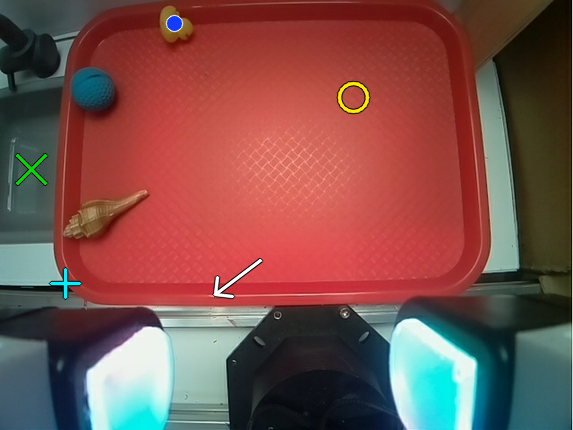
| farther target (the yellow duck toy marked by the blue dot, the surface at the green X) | The surface at the green X. |
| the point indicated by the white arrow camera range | 265 mm. |
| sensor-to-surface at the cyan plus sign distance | 295 mm. |
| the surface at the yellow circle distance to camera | 289 mm. |
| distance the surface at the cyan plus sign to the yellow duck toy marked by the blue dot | 286 mm. |
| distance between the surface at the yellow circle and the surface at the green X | 384 mm. |
